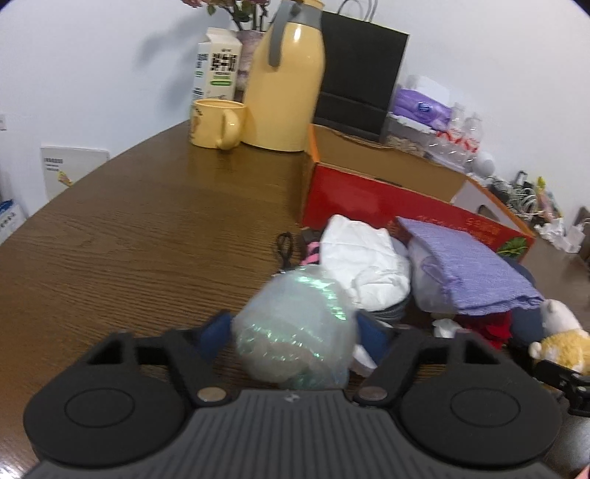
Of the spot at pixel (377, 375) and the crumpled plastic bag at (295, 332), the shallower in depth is the spot at pixel (377, 375).
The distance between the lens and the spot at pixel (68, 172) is 77.8 cm.
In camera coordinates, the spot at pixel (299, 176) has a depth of 40.7 cm.
